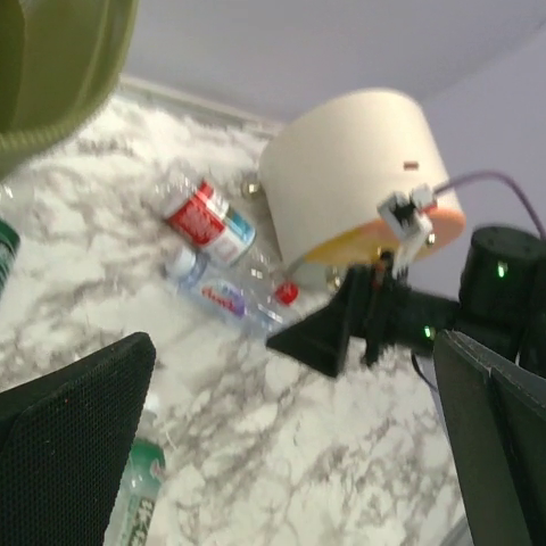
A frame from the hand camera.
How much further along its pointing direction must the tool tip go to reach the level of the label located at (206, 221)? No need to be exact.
33 cm or so.
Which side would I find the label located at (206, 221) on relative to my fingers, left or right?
Should be left.
